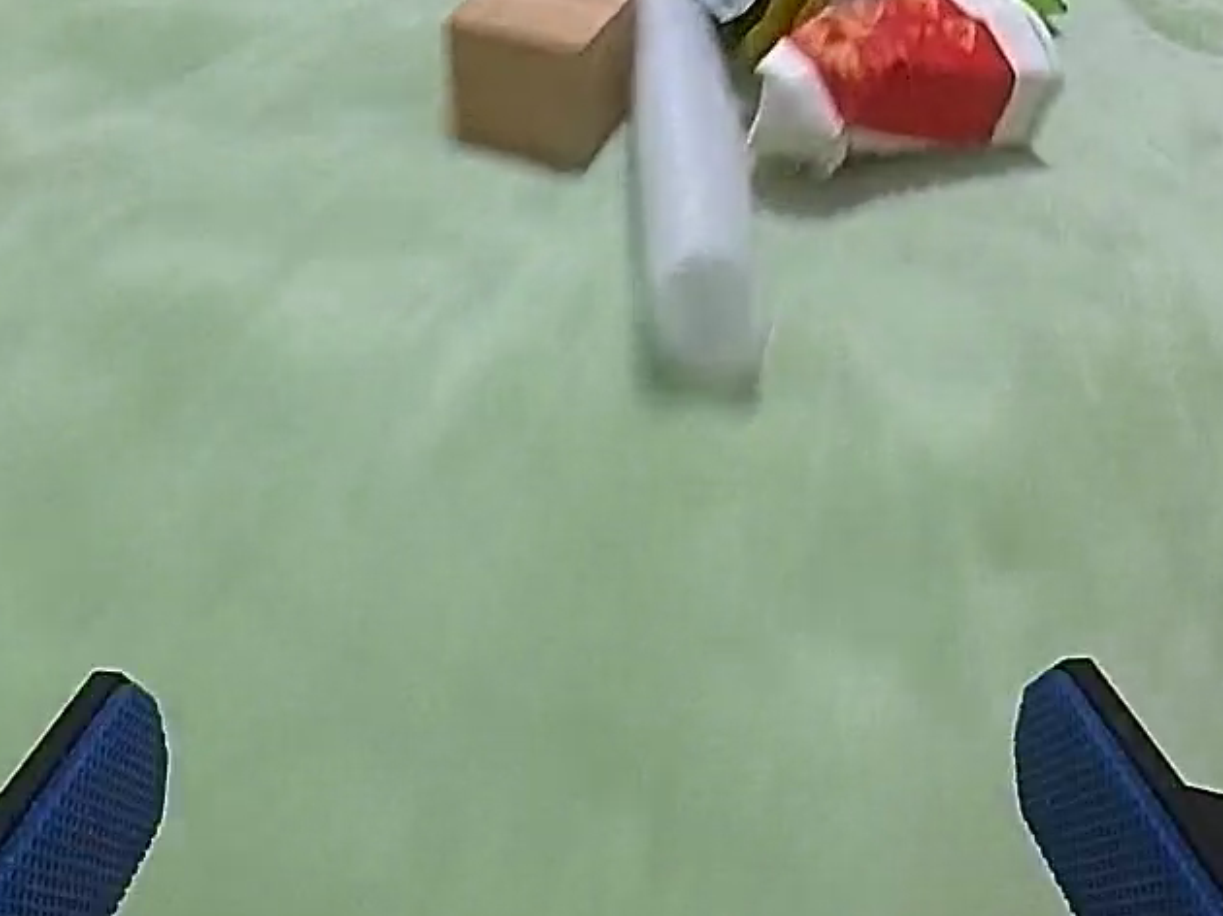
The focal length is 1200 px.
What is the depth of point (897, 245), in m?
0.263
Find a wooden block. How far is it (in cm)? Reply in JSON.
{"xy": [534, 63], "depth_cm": 26.0}
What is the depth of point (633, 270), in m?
0.248
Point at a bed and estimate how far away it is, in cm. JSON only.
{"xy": [396, 472], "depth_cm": 20.5}
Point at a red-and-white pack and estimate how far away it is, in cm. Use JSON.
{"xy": [907, 72], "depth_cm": 25.9}
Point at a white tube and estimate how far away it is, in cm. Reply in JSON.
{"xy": [690, 189], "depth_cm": 22.1}
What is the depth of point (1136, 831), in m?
0.084
